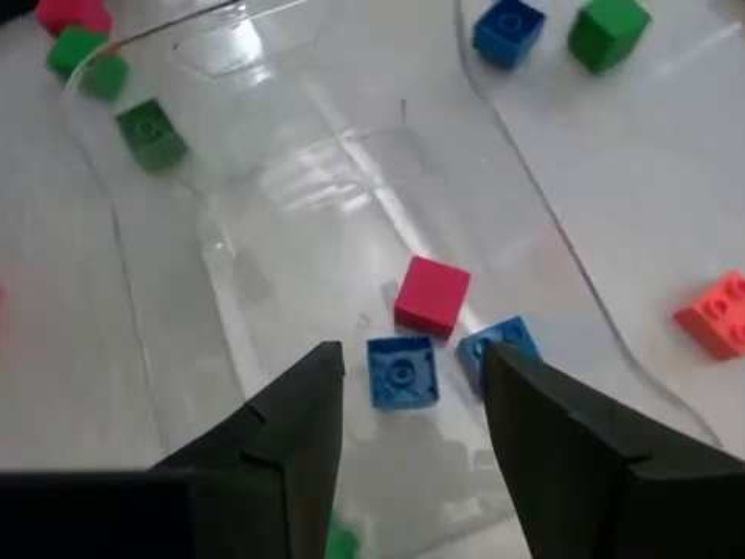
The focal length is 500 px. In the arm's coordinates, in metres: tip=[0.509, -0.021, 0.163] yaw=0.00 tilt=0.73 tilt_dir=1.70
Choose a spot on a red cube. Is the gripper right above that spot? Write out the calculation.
Red cube: pixel (433, 292)
Spot straight below the gripper: (427, 425)
Offset right in the image ≈ 0.005 m
Offset up in the image ≈ 0.059 m
Image right, in the arm's axes = (cos(yaw), sin(yaw)) = (cos(0.00), sin(0.00)) = (1.000, 0.000)
Image up, in the arm's axes = (-sin(yaw), cos(yaw)) = (0.000, 1.000)
Move = offset right × image right + offset up × image up = 0.005 × (1.000, 0.000) + 0.059 × (0.000, 1.000) = (0.005, 0.059) m
New position = tip + move = (0.509, -0.021) + (0.005, 0.059) = (0.514, 0.038) m
Length of the move = √(0.005² + 0.059²) = 0.059 m
Lined up (within 0.02 m)? 0.059 ≥ 0.02, so no
